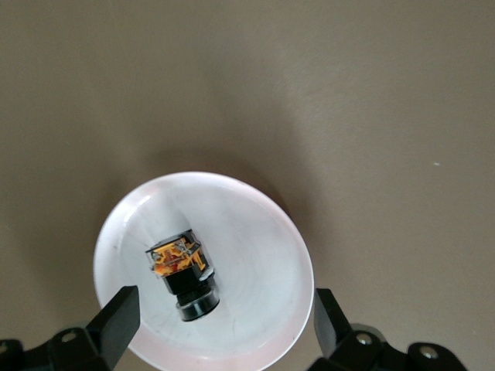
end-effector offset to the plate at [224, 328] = Left by 1.0 centimetres, down by 7.5 centimetres, forward by 8.9 centimetres
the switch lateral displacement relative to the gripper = Left by 4.0 centimetres
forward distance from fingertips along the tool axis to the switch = 6.0 centimetres
